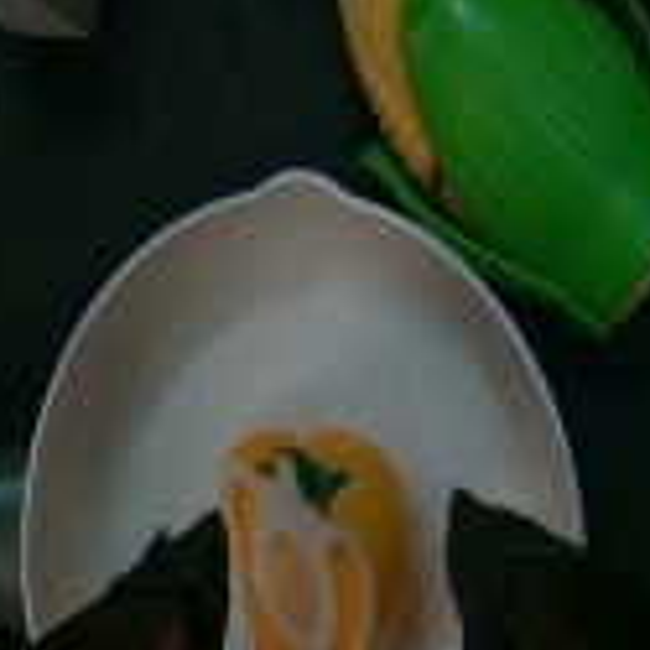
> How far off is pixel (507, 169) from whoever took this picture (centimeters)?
14.3 centimeters.
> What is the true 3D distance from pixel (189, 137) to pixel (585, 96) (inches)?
Roughly 3.5 inches.
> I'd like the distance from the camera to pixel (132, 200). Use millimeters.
I'd say 190 millimeters.
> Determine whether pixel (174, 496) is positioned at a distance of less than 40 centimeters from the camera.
yep
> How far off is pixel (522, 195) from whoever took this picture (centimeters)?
I'd estimate 14.4 centimeters.
